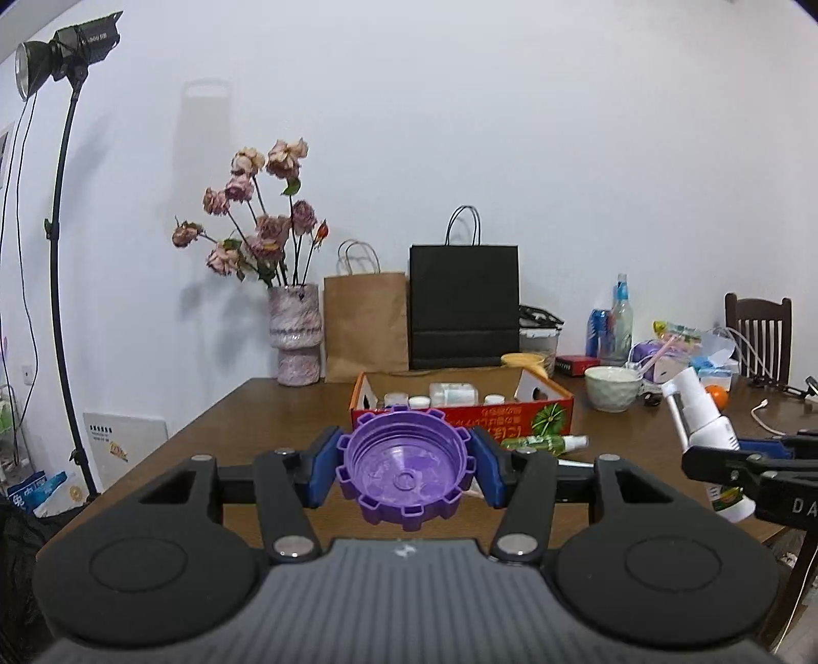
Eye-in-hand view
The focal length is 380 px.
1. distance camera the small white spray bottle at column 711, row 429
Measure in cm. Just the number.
15.4
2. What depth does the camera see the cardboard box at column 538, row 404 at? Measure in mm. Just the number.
528
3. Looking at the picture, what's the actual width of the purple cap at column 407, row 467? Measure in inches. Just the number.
1.8
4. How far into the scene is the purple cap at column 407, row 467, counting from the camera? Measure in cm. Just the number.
14.1
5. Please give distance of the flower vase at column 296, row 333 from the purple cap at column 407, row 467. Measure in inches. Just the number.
30.5
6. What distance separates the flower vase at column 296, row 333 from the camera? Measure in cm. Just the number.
86.9
